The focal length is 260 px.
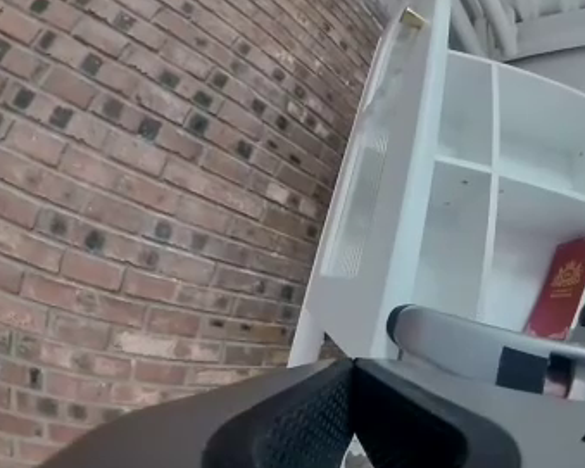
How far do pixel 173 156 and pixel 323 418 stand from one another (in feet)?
1.854

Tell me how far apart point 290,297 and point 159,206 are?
393 mm

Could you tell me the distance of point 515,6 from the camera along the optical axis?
0.777m

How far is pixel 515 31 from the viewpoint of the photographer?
0.786 m

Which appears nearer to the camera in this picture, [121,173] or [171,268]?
[121,173]

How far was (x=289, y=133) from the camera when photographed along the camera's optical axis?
68.5cm

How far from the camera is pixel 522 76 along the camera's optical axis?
1.347 feet

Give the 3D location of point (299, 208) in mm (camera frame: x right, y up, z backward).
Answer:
(18, 71, -716)

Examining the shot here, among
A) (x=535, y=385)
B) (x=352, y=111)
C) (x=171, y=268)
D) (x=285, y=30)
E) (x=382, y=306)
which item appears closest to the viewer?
(x=535, y=385)

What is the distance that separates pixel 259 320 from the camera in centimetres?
65.8

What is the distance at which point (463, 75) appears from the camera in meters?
0.500

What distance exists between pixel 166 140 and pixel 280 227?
0.332 metres

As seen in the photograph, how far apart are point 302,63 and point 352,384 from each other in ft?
2.698

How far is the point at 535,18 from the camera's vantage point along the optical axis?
0.754 meters

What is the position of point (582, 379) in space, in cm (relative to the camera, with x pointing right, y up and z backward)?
(11.0, -6.2, -5.5)

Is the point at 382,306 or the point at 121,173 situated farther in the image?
the point at 121,173

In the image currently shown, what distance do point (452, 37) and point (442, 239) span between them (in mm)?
1039

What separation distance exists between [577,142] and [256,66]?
37.91 inches

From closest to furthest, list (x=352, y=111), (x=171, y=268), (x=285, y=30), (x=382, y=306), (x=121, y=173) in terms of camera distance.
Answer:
1. (x=382, y=306)
2. (x=121, y=173)
3. (x=171, y=268)
4. (x=285, y=30)
5. (x=352, y=111)

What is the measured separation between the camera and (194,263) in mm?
567

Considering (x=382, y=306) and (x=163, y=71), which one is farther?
(x=163, y=71)

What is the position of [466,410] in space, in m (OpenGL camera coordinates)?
(0.047, -0.052, -0.055)

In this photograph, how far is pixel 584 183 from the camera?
451 mm
